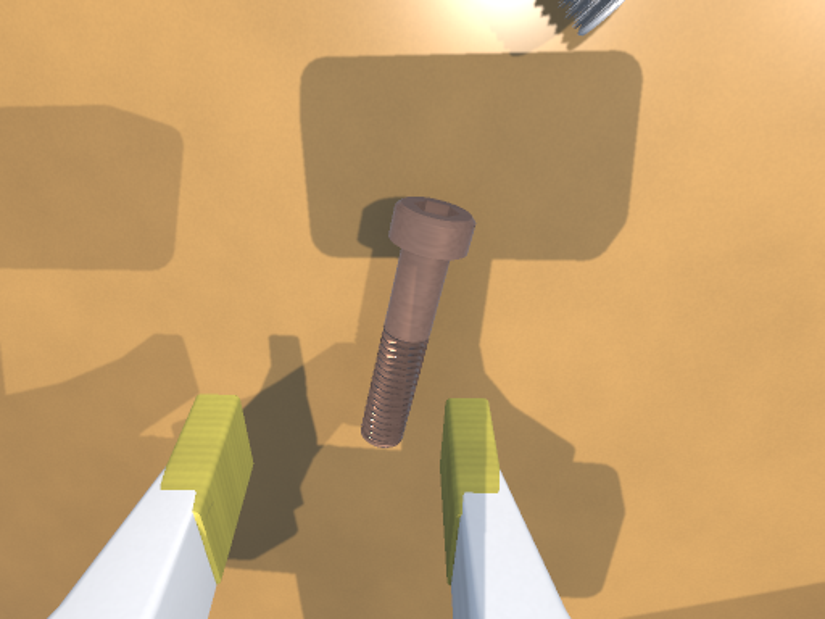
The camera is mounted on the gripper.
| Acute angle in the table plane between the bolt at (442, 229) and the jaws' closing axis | 79 degrees |
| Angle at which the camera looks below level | 64 degrees |
